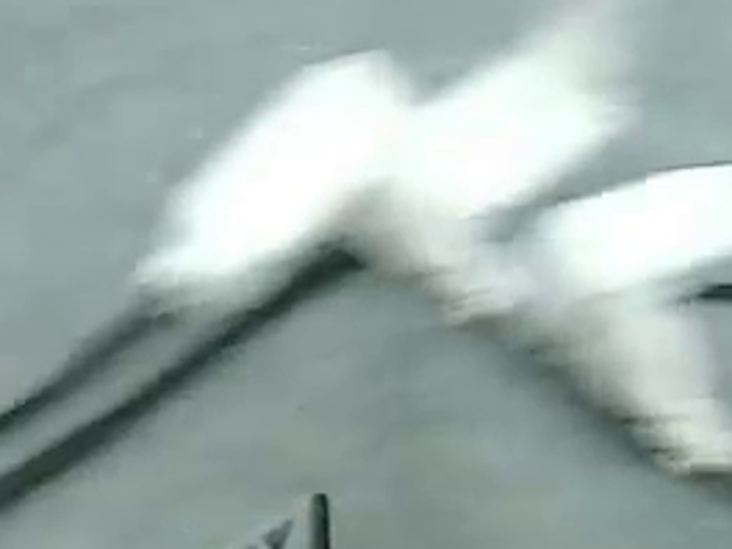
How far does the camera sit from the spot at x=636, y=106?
33.3 cm
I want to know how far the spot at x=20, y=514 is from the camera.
21.0 cm
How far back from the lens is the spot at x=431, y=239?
25.2 cm
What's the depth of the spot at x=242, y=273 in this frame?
23.4 cm
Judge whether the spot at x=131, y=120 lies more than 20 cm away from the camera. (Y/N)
Y
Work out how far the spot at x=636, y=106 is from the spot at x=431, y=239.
10.7 cm
